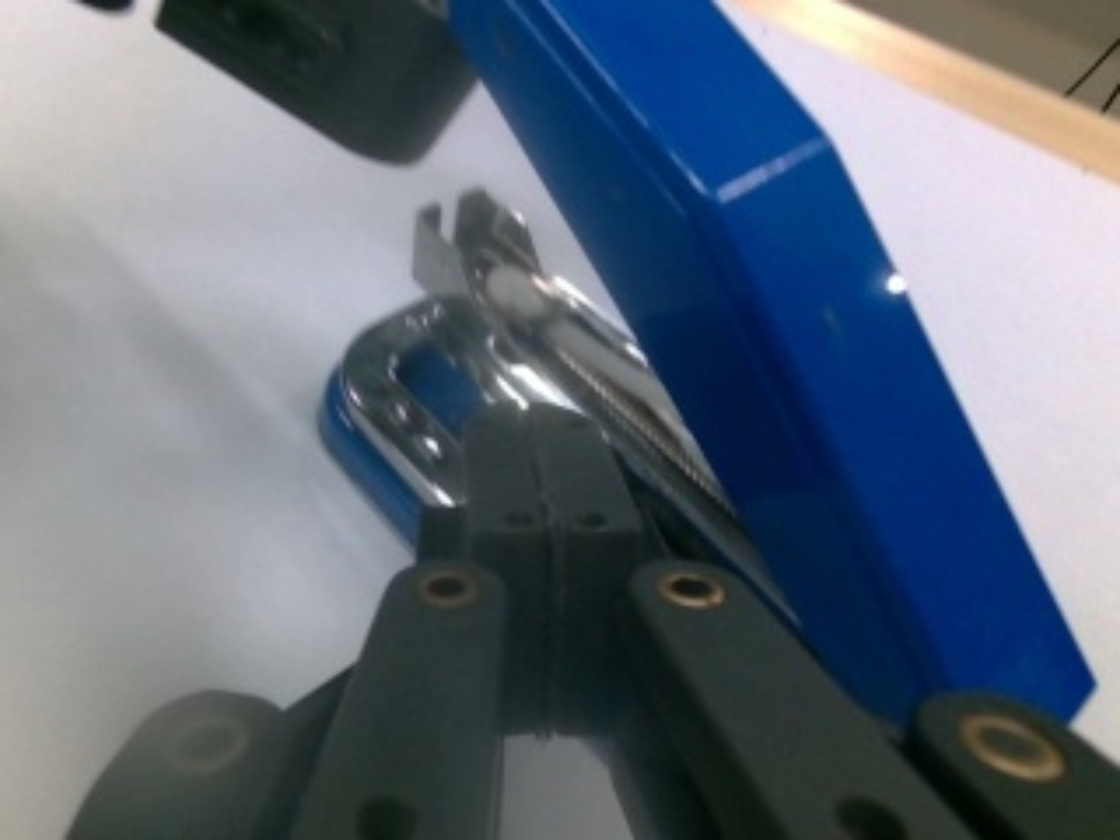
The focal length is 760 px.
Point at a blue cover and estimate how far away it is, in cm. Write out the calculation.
Position in the image: (768, 351)
Opposite edges: (680, 407), (900, 277)
Span in the image = √((900 - 680)² + (407 - 277)²) = 256 px
Real span ≈ 2.8 cm
Distance from the camera = focal length × real span / span in the image = 760 × 2.8 / 256 = 8.3 cm
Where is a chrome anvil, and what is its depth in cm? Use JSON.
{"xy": [407, 404], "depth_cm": 12.9}
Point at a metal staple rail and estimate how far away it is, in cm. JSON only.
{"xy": [540, 316], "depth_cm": 11.5}
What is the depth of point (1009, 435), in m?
0.16
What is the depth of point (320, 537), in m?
0.13
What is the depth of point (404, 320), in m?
0.14
